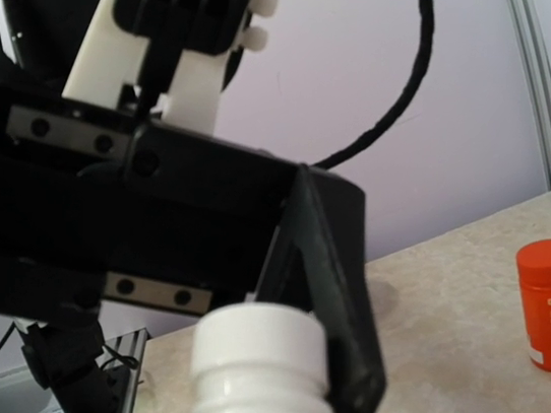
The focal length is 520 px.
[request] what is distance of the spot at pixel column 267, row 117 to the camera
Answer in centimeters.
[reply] 75.5 cm.
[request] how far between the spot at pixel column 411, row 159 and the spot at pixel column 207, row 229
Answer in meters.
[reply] 0.688 m.
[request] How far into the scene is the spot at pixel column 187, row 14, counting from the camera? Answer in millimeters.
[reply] 131 mm.
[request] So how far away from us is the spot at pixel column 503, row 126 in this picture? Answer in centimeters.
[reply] 81.8 cm.
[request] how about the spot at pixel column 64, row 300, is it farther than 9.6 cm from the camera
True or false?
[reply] True.
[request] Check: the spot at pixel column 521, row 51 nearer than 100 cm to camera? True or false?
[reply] True.
